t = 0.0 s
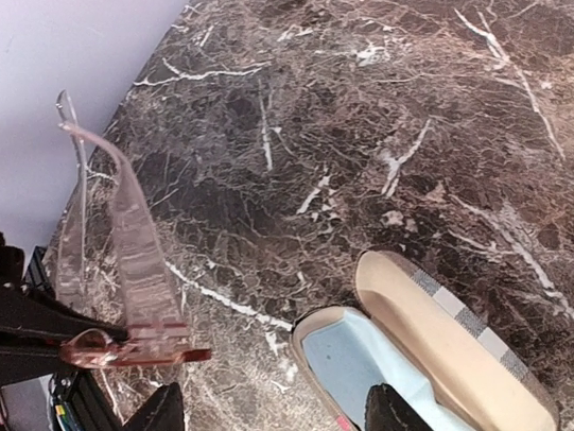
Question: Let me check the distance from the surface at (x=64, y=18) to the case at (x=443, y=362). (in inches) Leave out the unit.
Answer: 25.6

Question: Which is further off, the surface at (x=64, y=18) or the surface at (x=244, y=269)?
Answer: surface at (x=64, y=18)

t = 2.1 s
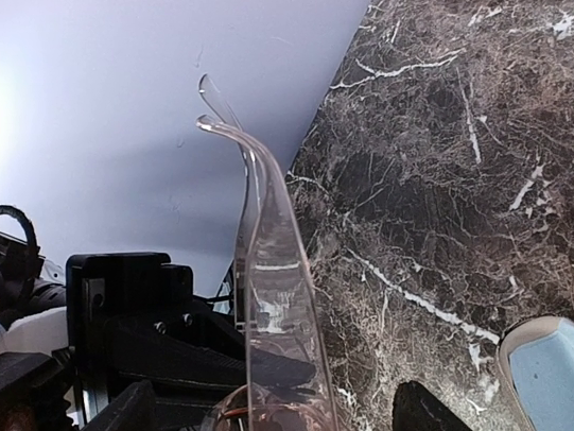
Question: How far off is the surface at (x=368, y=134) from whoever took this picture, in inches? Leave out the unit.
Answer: 16.9

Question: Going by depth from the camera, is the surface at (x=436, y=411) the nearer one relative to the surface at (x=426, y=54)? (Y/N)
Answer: Y.

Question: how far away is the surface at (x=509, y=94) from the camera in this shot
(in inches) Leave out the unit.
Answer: 9.8

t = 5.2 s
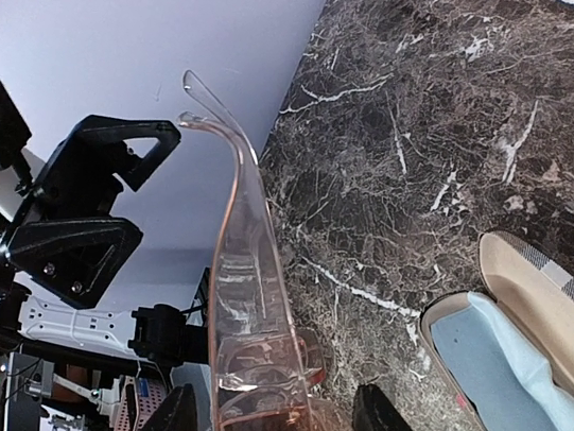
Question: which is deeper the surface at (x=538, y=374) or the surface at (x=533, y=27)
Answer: surface at (x=533, y=27)

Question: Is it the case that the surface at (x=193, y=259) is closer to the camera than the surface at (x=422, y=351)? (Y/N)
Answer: N.

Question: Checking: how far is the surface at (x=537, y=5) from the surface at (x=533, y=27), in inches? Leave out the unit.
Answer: 0.9

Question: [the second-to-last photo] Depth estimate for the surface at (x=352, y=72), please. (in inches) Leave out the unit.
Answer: 20.4

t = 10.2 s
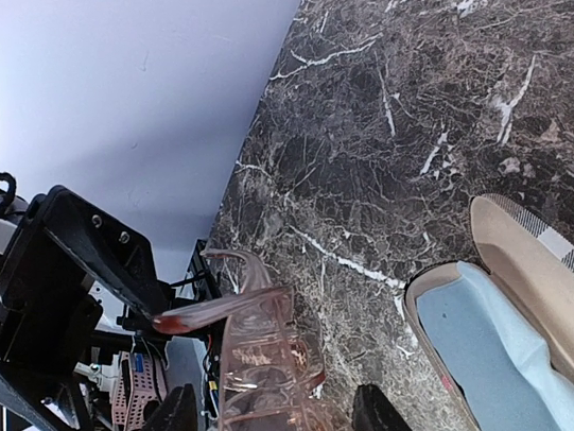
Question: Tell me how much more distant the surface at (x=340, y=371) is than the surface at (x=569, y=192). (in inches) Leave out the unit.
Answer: 5.2

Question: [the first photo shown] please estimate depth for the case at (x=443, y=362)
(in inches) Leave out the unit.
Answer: 7.7

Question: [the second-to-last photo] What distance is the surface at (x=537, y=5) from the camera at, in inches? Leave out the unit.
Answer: 9.0

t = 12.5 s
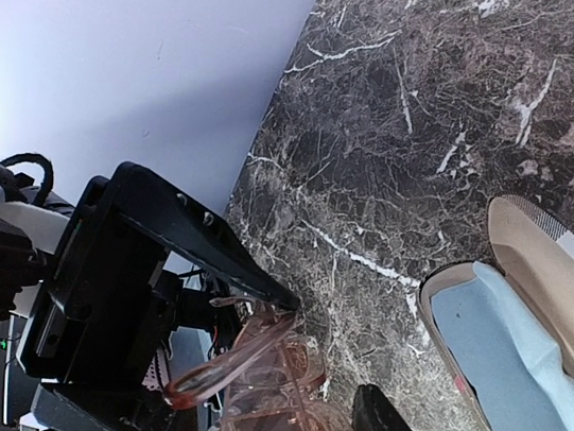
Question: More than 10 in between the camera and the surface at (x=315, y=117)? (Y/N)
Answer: Y.

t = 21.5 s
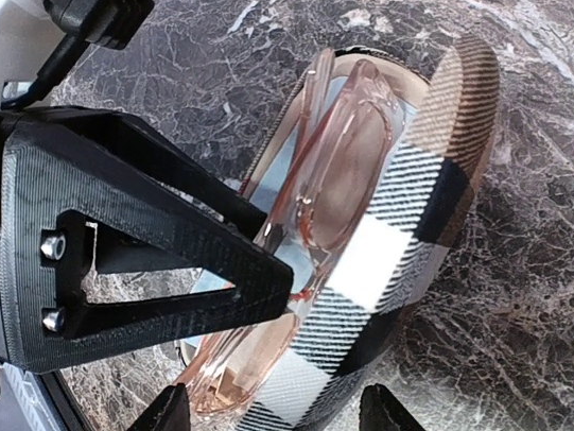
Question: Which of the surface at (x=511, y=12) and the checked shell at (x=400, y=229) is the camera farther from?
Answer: surface at (x=511, y=12)

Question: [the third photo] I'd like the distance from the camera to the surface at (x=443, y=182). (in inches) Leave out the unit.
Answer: 11.5

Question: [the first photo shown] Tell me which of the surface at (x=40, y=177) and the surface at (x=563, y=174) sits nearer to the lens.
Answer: surface at (x=563, y=174)

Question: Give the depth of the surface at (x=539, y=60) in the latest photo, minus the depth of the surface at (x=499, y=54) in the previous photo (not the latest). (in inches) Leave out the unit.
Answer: -4.7

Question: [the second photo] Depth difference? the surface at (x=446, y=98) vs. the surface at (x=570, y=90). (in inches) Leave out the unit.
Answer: 4.9

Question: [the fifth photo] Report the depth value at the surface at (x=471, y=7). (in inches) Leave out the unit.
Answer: 10.4

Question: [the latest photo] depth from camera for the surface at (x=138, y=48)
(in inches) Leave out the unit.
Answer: 9.5

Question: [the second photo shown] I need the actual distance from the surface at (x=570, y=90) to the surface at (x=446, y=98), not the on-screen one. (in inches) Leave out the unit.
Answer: 5.3

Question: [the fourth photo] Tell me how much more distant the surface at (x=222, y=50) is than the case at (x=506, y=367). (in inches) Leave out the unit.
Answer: 17.3

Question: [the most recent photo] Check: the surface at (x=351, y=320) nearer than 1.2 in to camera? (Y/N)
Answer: N.

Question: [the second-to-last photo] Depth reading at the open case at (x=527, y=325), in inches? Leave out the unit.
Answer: 6.3

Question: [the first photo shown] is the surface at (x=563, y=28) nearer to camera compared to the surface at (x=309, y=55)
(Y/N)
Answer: Y.

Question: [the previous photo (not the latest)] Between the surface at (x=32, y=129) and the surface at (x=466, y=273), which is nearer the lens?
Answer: surface at (x=466, y=273)

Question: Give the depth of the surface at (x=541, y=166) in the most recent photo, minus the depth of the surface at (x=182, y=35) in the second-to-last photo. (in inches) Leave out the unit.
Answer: -17.7

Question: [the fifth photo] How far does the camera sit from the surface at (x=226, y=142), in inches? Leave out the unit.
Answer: 26.5

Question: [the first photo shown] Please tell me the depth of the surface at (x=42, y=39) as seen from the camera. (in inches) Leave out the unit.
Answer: 17.1

